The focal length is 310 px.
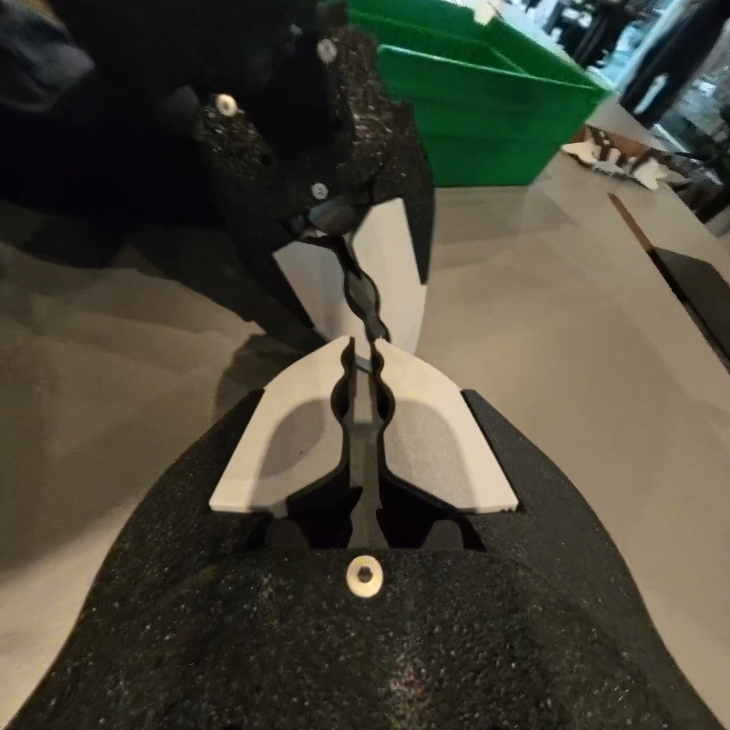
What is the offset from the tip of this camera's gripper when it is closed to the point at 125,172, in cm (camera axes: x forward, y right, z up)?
(4.3, -14.6, 10.7)

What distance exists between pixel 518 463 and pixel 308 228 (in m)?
0.134

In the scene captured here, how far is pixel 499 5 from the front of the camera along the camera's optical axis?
108.0 centimetres

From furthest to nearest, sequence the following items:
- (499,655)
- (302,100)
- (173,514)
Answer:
(302,100)
(173,514)
(499,655)

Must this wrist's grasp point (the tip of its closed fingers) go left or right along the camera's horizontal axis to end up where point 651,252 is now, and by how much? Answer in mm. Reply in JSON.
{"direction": "right", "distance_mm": 363}

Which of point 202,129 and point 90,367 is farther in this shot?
point 90,367

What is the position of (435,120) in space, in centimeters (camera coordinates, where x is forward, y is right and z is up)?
(26.1, 6.0, 20.8)

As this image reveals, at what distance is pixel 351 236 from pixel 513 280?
0.647 ft

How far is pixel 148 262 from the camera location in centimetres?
19.3

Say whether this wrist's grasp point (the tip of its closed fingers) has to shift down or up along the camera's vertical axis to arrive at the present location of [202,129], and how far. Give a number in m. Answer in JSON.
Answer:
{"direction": "up", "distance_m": 0.080}

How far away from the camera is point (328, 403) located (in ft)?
0.294

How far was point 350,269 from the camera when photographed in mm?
170

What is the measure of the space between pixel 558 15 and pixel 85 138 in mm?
5077

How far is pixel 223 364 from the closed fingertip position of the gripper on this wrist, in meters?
0.084

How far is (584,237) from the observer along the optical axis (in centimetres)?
35.9

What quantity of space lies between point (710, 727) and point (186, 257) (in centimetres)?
25.8

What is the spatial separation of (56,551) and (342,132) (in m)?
0.192

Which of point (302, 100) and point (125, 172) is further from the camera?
point (125, 172)

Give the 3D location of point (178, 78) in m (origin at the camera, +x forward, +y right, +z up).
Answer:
(0.060, -0.037, 0.056)

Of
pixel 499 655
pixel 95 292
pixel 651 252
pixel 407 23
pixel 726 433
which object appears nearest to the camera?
pixel 499 655

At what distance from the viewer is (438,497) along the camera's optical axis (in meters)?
0.064

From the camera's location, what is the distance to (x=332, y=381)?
3.88 inches

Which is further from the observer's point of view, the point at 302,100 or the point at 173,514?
the point at 302,100

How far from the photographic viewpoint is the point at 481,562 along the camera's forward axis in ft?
0.164

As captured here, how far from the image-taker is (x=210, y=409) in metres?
0.156

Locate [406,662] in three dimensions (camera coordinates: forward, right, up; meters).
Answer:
(0.040, 0.005, -0.039)

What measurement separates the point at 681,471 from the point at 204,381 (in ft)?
1.018
